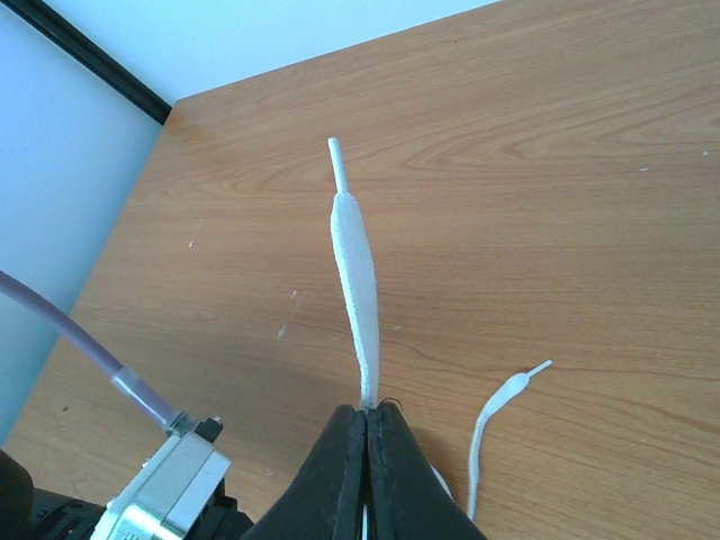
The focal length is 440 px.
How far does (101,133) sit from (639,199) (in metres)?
0.776

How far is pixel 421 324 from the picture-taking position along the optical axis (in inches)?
13.69

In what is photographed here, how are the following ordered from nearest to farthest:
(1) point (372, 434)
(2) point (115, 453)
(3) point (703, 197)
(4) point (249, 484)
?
(1) point (372, 434) → (3) point (703, 197) → (4) point (249, 484) → (2) point (115, 453)

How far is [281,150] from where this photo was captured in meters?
0.545

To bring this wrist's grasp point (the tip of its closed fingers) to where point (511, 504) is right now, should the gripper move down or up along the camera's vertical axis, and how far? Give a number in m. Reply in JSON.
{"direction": "down", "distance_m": 0.110}

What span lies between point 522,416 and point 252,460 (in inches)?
8.96

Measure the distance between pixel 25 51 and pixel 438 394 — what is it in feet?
2.460

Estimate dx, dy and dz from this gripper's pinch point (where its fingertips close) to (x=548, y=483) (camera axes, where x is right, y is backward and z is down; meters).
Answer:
(0.111, -0.166, 0.094)

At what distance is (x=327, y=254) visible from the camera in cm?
43.1

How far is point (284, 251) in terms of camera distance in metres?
0.464

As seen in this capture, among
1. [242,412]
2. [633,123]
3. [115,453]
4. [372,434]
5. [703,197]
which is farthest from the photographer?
[115,453]

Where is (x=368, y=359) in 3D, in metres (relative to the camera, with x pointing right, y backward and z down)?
(0.002, -0.103, 0.021)

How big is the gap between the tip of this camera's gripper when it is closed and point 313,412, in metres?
0.285

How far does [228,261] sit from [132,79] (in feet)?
1.516

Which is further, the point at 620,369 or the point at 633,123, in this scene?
the point at 633,123

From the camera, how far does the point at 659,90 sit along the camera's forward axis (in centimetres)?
32.7

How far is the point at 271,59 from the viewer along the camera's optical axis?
0.631 metres

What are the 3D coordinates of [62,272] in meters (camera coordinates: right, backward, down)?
(-0.470, -0.688, 0.006)

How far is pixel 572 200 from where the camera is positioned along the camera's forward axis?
32.7 cm

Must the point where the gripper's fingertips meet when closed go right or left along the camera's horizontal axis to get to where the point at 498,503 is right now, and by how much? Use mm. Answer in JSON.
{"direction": "right", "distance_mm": 84}

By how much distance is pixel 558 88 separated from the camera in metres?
0.375

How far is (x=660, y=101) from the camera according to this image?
32.4cm

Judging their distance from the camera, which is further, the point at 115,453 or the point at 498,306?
the point at 115,453

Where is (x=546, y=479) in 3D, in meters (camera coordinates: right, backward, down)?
(0.111, -0.262, 0.126)

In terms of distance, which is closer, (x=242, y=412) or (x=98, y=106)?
(x=242, y=412)

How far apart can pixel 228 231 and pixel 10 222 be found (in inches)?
14.27

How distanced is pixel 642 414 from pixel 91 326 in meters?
0.635
